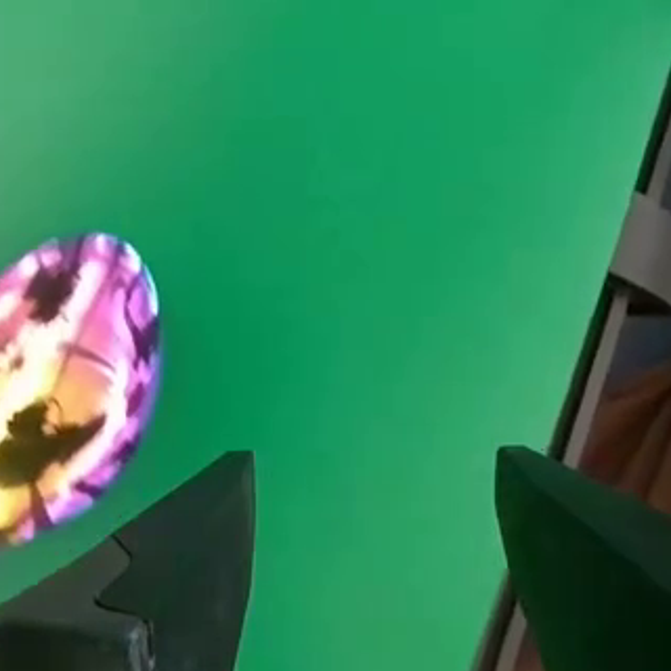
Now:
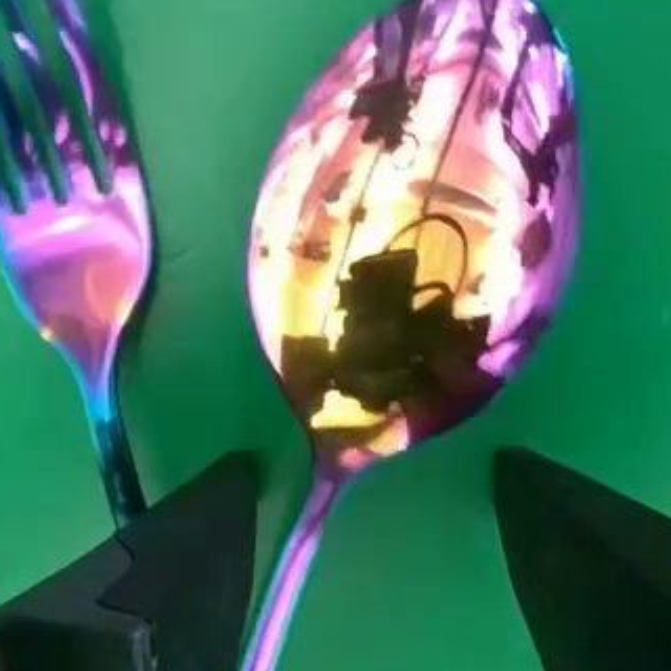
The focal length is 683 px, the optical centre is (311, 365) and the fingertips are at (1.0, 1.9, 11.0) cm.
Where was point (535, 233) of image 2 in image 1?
[135, 391]
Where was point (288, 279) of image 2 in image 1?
out of view
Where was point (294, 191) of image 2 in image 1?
out of view
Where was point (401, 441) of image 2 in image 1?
[28, 531]
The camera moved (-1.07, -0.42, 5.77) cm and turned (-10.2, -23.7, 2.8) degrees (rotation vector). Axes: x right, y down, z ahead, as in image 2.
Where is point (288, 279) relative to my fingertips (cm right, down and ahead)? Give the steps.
In image 1: out of view, so can't triangulate
Depth ≈ 9.4 cm
Right of the camera = (x − centre x) × depth ÷ focal length = (288 − 311) × 9.4 ÷ 683 = -0.3 cm
Down from the camera = (y − centre y) × depth ÷ focal length = (279 − 365) × 9.4 ÷ 683 = -1.2 cm
Offset = (right, down, depth) − fingertips = (-0.3, -1.2, 9.4) − (1.0, 1.9, 11.0) = (-1.3, -3.1, -1.6) cm
Between the fingers? no
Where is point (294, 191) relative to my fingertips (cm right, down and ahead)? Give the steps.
In image 1: out of view, so can't triangulate
Depth ≈ 9.2 cm
Right of the camera = (x − centre x) × depth ÷ focal length = (294 − 311) × 9.2 ÷ 683 = -0.2 cm
Down from the camera = (y − centre y) × depth ÷ focal length = (191 − 365) × 9.2 ÷ 683 = -2.3 cm
Offset = (right, down, depth) − fingertips = (-0.2, -2.3, 9.2) − (1.0, 1.9, 11.0) = (-1.2, -4.2, -1.8) cm
Between the fingers? no
